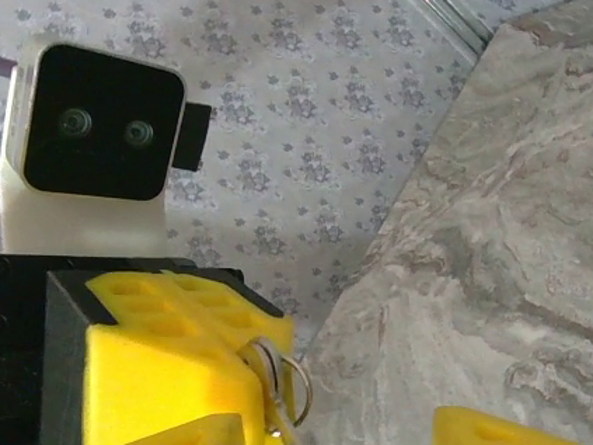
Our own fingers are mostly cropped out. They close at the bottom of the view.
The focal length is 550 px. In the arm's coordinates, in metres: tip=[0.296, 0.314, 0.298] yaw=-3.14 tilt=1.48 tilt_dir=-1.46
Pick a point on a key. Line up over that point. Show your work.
Key: at (261, 354)
Going straight down, the gripper lands: below the picture
Error right in the picture ≈ -0.010 m
Error up in the picture ≈ 0.019 m
Picture right, in the arm's axes = (cos(yaw), sin(yaw)) = (cos(-3.14), sin(-3.14)) = (-1.000, -0.002)
Picture up, in the arm's axes = (-sin(yaw), cos(yaw)) = (0.002, -1.000)
Move = error right × picture right + error up × picture up = -0.010 × (-1.000, -0.002) + 0.019 × (0.002, -1.000) = (0.010, -0.019) m
New position = tip + move = (0.296, 0.314) + (0.010, -0.019) = (0.306, 0.295) m
Distance to move = √(0.010² + (-0.019)²) = 0.021 m
Lined up to begin with (within 0.02 m)? 0.021 ≥ 0.02, so no
